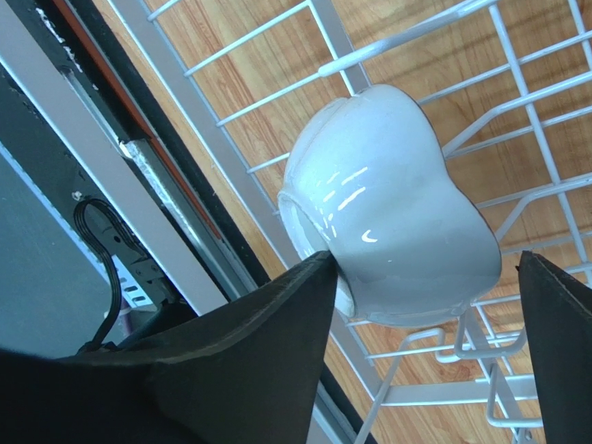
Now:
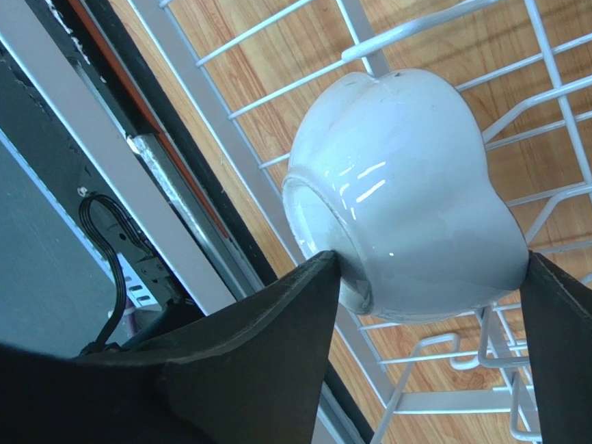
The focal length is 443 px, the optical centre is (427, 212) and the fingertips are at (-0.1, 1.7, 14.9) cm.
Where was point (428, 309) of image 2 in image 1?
[412, 308]
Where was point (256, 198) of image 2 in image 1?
[244, 201]
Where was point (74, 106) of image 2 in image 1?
[66, 113]
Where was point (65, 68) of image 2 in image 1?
[57, 77]
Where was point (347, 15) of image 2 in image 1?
[324, 31]
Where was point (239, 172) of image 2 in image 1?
[228, 176]
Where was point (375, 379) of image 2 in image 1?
[363, 373]
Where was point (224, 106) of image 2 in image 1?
[212, 114]
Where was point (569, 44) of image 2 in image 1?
[535, 54]
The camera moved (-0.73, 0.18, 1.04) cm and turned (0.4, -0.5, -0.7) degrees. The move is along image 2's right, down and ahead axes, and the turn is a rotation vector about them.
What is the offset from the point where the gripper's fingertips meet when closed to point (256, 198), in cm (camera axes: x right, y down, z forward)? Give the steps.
In image 1: (244, 201)
Lens distortion: small
Corrected for the turn = (244, 201) rotated by (-0.4, 0.5, 0.7) degrees = (249, 202)
Parallax in x = 249 - 256 = -7 px, too small to triangulate
Depth by eye ~ 20.8 cm
Right of the camera = (x - centre x) * depth / focal length = (256 - 427) * 20.8 / 443 = -8.0 cm
Down from the camera = (y - centre y) * depth / focal length = (198 - 212) * 20.8 / 443 = -0.7 cm
From the fingertips = (right, down, depth) - fingertips = (-8.0, -0.7, 20.8) - (-0.1, 1.7, 14.9) = (-7.9, -2.4, 5.9) cm
Between the fingers? no
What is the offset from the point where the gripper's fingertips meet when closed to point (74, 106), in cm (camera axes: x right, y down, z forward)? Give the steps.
In image 1: (66, 113)
Lens distortion: small
Corrected for the turn = (66, 113) rotated by (-0.4, 0.5, 0.7) degrees = (74, 113)
Parallax in y = 113 - 106 = 7 px, too small to triangulate
Depth by eye ~ 15.1 cm
Right of the camera ~ -12.2 cm
Down from the camera ~ -3.7 cm
From the fingertips = (right, down, depth) - fingertips = (-12.2, -3.7, 15.1) - (-0.1, 1.7, 14.9) = (-12.1, -5.4, 0.2) cm
Between the fingers? no
